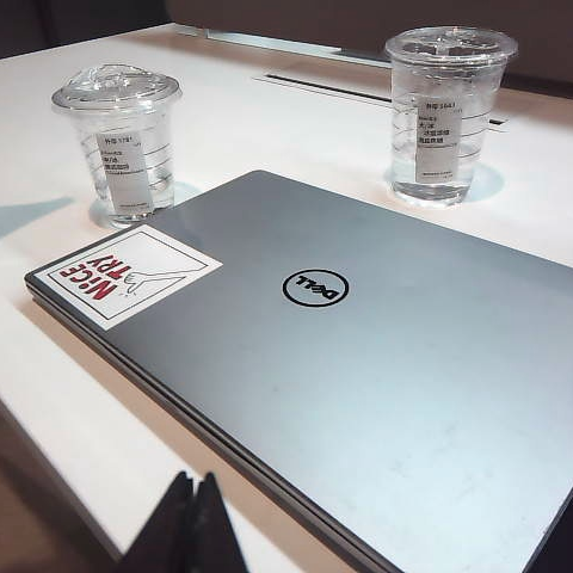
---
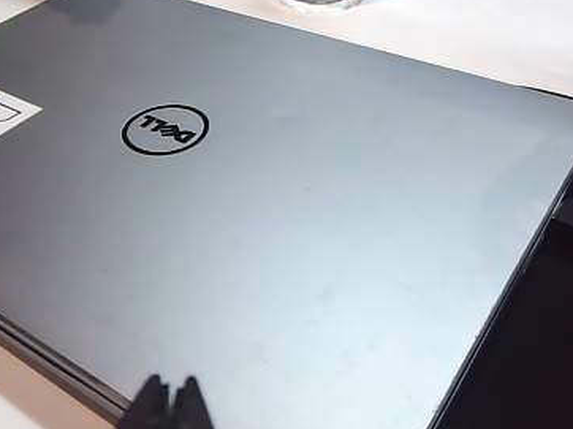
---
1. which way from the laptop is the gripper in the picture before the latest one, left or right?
left
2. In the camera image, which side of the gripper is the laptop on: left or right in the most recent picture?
left
